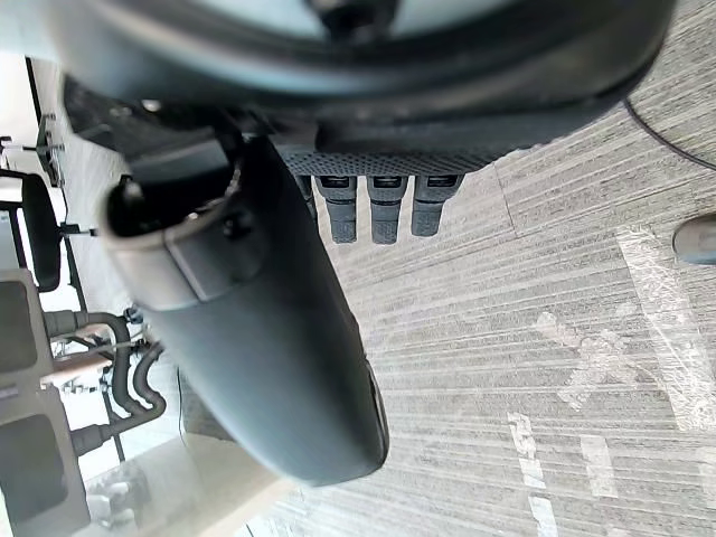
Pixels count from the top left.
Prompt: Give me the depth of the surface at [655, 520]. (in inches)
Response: 21.3 inches

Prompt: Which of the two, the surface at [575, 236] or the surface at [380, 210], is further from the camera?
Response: the surface at [575, 236]

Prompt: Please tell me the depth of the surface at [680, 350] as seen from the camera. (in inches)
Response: 19.6 inches

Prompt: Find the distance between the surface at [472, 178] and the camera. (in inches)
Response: 25.2 inches

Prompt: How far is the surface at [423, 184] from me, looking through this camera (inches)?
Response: 4.9 inches

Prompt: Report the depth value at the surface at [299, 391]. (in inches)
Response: 2.4 inches

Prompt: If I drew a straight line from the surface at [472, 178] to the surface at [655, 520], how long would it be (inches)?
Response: 25.7 inches

